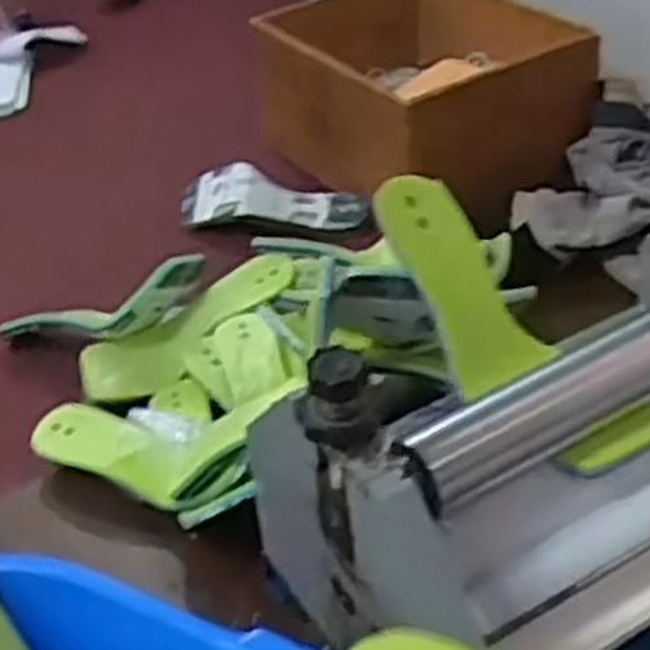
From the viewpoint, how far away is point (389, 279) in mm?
718

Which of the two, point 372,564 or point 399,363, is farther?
point 399,363

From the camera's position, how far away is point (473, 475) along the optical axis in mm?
582

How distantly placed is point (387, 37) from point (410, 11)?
0.043 m

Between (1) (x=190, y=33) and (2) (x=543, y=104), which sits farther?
(1) (x=190, y=33)

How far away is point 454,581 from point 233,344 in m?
0.402

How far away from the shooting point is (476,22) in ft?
4.100

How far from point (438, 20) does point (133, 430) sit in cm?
70.6

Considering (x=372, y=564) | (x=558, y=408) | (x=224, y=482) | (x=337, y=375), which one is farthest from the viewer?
(x=224, y=482)

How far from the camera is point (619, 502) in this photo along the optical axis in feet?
2.083

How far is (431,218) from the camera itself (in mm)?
681

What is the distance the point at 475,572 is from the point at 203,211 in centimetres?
66.0

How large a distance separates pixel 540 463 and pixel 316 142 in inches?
27.18

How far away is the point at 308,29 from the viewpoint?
1.218 metres

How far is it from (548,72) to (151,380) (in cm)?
53.4

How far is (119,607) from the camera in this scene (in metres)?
0.562

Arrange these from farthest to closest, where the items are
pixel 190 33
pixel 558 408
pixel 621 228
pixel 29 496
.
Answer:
1. pixel 190 33
2. pixel 621 228
3. pixel 29 496
4. pixel 558 408

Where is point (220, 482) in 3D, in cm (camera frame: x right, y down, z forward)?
(-7.7, 11.6, 75.7)

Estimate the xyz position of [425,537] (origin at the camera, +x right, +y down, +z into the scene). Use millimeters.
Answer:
(53, 113, 559)

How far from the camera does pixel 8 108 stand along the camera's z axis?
142.3 cm

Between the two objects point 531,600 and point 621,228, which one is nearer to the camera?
point 531,600

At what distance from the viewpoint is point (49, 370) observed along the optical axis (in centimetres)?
98.3

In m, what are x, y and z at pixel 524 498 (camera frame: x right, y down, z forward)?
(0.114, 0.099, 0.605)
